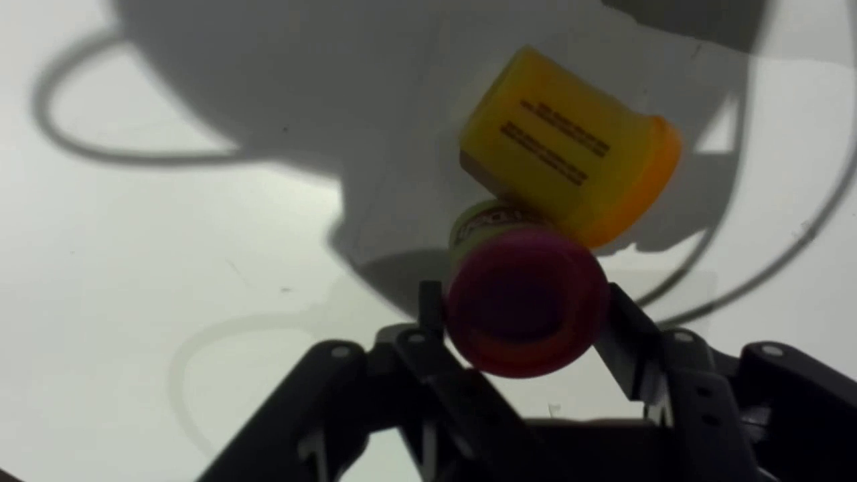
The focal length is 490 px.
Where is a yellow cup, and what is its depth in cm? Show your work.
Position in the image: (572, 156)
Edge pixels: (534, 209), (602, 92)
Span in the image = √((602 − 534)² + (209 − 92)²) = 135 px
Real span ≈ 4.1 cm
Distance from the camera = focal length × real span / span in the image = 490 × 4.1 / 135 = 14.9 cm
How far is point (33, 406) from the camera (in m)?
0.22
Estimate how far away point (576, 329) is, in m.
0.15
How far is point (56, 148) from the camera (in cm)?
17.6
